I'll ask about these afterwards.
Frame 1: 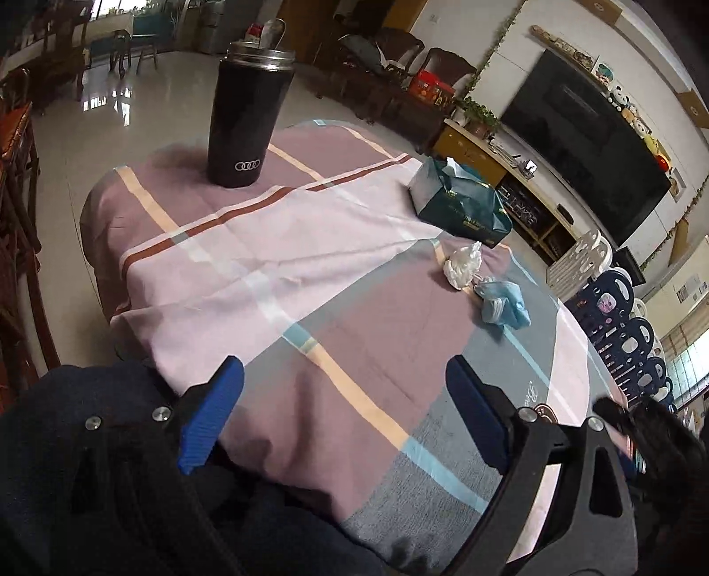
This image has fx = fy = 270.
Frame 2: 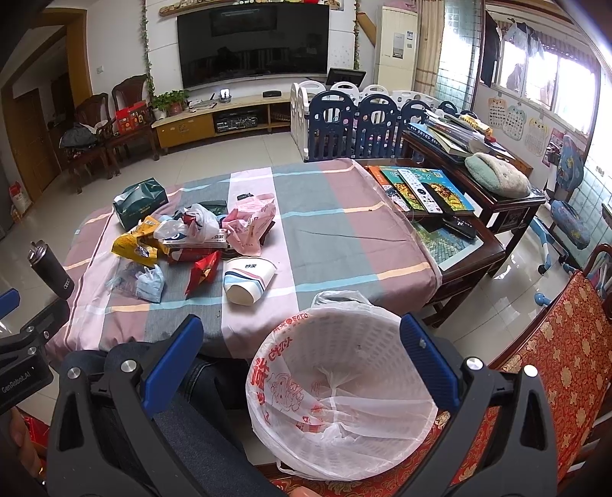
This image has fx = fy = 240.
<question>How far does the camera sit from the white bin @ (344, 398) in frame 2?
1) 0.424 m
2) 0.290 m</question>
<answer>1</answer>
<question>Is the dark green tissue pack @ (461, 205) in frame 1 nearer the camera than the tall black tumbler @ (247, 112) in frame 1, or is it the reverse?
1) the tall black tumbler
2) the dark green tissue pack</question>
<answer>1</answer>
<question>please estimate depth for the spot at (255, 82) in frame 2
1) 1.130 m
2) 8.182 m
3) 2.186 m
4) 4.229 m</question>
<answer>3</answer>
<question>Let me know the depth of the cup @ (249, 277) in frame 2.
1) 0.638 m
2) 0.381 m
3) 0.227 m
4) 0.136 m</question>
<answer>2</answer>
